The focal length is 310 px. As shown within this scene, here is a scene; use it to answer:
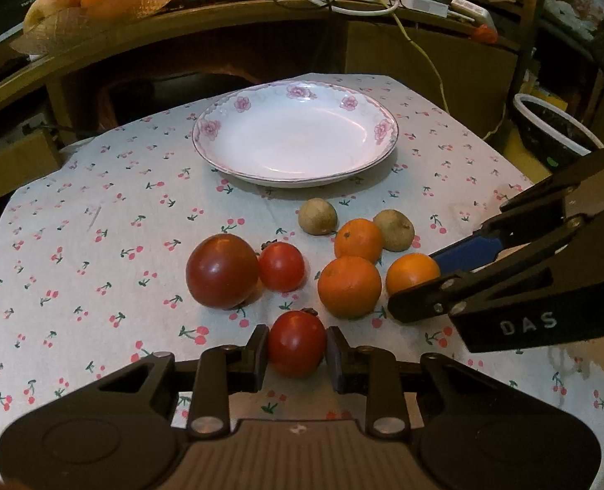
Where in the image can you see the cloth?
[87,231]

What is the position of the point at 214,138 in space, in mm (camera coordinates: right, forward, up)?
(-80, 268, 99)

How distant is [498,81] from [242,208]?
635 millimetres

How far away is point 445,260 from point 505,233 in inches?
1.59

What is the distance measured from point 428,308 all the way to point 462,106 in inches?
21.64

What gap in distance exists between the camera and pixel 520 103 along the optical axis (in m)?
0.478

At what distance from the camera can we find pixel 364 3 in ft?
1.125

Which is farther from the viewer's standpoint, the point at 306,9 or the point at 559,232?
the point at 306,9

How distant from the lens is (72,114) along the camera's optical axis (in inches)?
11.66

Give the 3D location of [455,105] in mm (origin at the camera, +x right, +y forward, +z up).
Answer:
(299, 505, 276)

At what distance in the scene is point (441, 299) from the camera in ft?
0.419

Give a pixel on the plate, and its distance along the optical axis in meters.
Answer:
(295, 133), 0.291 meters

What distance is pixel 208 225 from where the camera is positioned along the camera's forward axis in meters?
0.224

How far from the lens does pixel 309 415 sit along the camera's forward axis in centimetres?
13.9

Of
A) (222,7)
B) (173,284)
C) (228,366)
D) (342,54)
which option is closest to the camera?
(228,366)

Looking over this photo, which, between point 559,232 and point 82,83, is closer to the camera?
point 559,232

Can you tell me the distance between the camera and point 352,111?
30.2cm

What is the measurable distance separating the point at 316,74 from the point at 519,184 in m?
0.299

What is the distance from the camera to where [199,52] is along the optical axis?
0.381m
